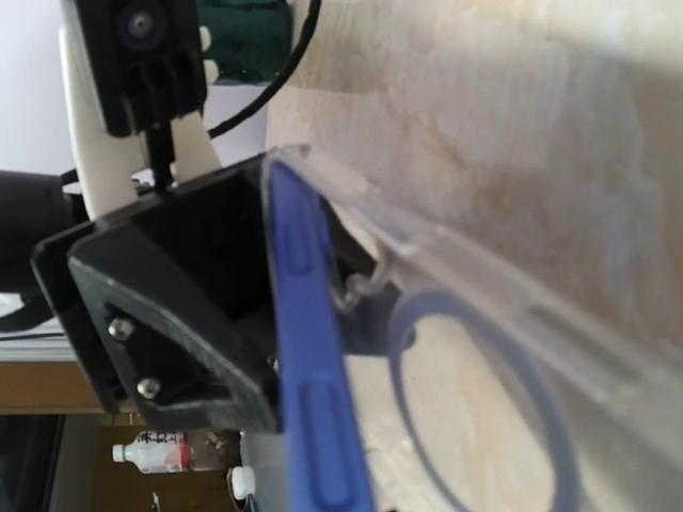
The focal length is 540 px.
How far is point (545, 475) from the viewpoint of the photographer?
123mm

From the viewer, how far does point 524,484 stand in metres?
0.132

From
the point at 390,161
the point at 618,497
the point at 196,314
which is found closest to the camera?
the point at 618,497

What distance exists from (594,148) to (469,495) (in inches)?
4.41

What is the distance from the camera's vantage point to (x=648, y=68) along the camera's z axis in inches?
3.64

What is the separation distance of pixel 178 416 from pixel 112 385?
0.136ft

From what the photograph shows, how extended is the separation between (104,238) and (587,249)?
125 mm

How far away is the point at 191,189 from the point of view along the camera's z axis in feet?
0.563

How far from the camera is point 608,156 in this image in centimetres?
10.5

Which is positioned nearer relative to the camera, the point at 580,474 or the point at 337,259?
the point at 580,474

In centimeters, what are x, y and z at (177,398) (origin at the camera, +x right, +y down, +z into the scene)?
(-4.7, 4.2, 15.5)

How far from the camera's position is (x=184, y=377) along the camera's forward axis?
161 millimetres

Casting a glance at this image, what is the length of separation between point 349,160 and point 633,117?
0.200m

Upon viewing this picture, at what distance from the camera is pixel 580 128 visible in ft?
0.371

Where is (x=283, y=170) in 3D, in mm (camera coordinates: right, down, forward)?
(-16, -27, 166)

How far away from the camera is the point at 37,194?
0.717ft

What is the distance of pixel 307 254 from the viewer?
0.121 metres

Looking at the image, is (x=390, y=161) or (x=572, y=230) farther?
(x=390, y=161)

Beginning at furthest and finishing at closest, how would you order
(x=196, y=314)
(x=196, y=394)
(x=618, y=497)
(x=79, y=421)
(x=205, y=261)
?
(x=79, y=421), (x=205, y=261), (x=196, y=394), (x=196, y=314), (x=618, y=497)

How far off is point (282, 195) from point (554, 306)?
0.076m

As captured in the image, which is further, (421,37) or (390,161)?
(390,161)

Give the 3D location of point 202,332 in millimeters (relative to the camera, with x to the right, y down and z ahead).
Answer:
(-30, 17, 120)

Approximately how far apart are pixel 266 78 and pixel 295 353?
1.405 ft
